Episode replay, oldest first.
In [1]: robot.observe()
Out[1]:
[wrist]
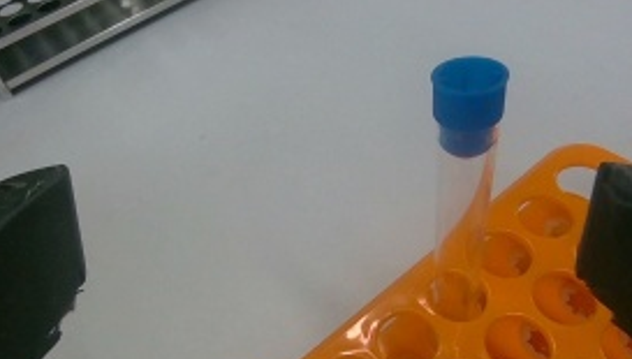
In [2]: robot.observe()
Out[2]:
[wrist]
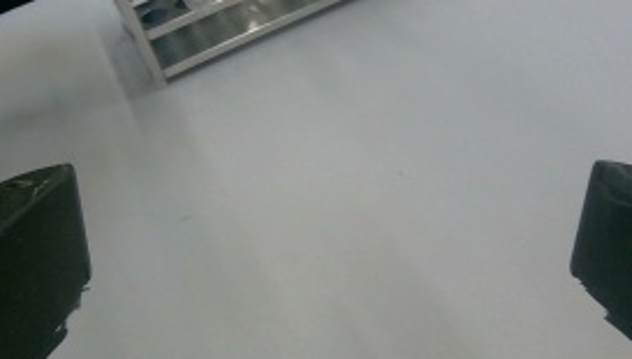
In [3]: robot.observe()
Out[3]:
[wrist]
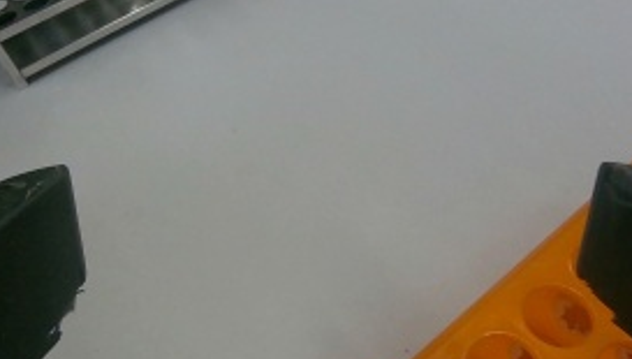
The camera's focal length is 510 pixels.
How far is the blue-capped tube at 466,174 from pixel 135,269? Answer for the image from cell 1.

approximately 7.1 inches

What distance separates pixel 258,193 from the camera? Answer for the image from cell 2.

approximately 10.4 inches

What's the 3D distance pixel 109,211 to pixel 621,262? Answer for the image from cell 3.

approximately 9.3 inches

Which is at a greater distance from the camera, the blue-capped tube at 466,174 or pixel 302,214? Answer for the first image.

pixel 302,214

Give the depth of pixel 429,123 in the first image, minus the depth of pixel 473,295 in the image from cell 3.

3.4 inches

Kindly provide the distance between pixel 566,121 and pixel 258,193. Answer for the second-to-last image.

approximately 6.5 inches

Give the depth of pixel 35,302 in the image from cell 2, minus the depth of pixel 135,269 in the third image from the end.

-6.9 inches

